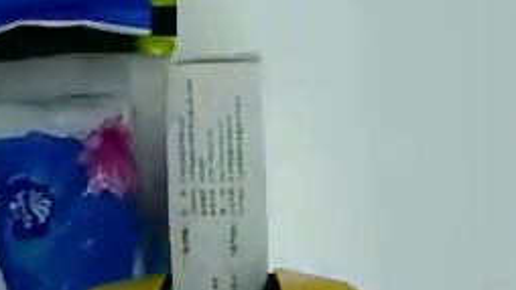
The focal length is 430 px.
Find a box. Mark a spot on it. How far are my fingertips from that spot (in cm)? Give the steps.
Where the fingertips would meet: at (255, 261), depth ≈ 12.8 cm
Box: at (214, 106), depth ≈ 12.2 cm
Forward = object depth − fingertip depth = 12.2 − 12.8 = -0.6 cm
Right of the fingertips ≈ -1.3 cm
Down from the fingertips ≈ -5.0 cm
Straight-line distance = √(forward² + right² + down²) = √((-0.6)² + (-1.3)² + (-5.0)²) = 5.2 cm
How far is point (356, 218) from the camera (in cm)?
18.0
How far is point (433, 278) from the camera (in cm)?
17.8
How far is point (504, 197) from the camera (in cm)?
18.7
